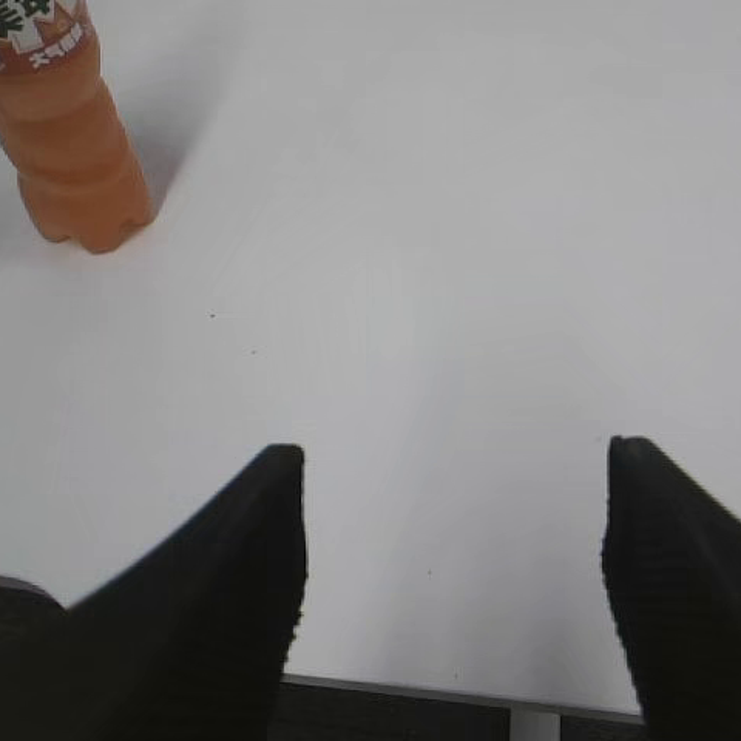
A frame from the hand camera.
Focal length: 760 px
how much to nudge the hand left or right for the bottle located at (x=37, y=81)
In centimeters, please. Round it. left: 18
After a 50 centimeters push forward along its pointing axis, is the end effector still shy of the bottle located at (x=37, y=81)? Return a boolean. false
